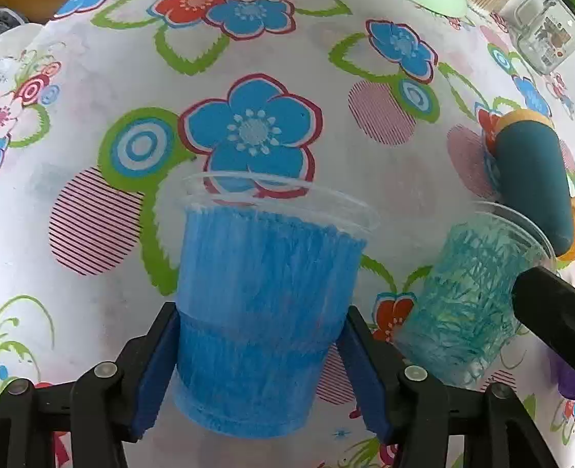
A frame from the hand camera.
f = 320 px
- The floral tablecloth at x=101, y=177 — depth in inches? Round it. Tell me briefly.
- I'd estimate 6 inches.
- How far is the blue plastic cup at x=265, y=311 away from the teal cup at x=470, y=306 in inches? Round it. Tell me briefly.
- I get 4 inches.
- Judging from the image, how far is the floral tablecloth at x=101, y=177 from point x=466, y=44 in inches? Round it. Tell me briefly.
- It's about 15 inches.
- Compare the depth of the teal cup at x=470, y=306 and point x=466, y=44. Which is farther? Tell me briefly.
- Point x=466, y=44 is further.
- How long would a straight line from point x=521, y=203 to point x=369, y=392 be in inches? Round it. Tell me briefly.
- I get 7 inches.
